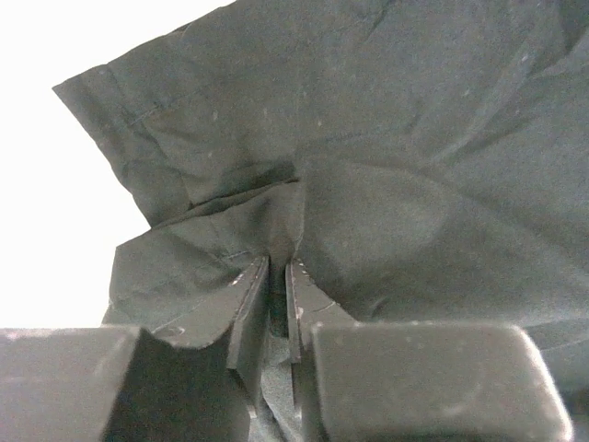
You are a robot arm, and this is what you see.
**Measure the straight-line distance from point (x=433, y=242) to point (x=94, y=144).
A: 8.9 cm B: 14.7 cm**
B

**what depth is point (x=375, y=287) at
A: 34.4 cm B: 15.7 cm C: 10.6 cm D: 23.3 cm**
B

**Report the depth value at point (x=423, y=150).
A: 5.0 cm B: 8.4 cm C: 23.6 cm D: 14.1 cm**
D

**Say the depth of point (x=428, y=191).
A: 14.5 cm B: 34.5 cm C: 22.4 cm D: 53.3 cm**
A

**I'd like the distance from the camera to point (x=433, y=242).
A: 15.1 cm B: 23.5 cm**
A

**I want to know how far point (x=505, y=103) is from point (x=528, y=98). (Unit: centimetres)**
0.8 cm

